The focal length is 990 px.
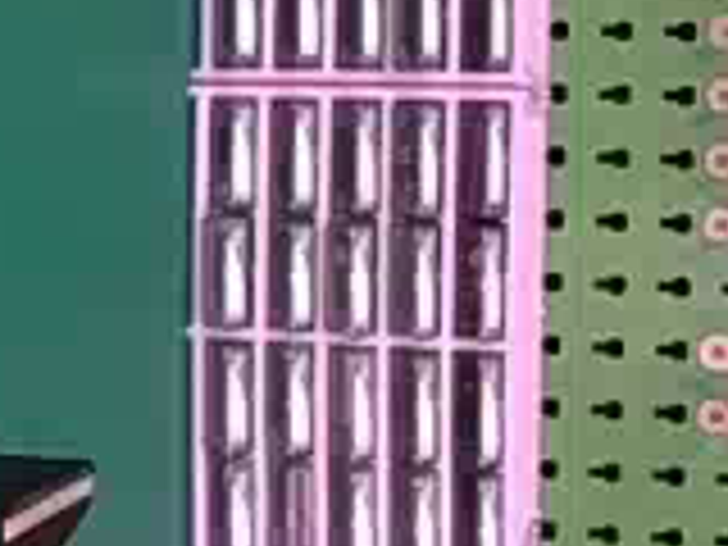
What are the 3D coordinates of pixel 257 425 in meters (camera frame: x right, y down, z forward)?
(-0.067, 0.100, 0.687)

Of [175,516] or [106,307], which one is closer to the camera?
[106,307]

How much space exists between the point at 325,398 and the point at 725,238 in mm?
322

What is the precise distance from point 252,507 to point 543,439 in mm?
226

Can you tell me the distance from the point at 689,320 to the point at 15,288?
1.548ft

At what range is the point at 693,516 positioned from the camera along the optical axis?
753 mm

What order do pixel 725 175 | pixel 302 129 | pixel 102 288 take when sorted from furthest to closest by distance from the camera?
pixel 725 175, pixel 302 129, pixel 102 288

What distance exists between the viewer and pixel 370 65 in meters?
0.638

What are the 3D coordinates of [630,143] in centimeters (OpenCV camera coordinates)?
(20.6, -10.0, 73.8)

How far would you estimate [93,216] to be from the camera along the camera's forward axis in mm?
585

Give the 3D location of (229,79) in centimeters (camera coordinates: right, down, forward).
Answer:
(-8.6, -12.8, 66.3)

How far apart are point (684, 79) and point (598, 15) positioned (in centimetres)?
8.4

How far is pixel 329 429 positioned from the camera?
67.2 cm

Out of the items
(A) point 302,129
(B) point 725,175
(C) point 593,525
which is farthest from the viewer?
(C) point 593,525

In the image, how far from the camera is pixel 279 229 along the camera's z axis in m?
0.671

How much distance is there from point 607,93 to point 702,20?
0.096 m

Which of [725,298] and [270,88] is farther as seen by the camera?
[725,298]

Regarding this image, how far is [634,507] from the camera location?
0.766 metres

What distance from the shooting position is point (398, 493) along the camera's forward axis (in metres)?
0.671

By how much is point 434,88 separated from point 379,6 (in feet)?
0.212

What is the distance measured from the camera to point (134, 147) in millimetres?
619

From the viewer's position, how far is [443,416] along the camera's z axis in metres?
0.643

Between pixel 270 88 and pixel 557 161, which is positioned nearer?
pixel 270 88
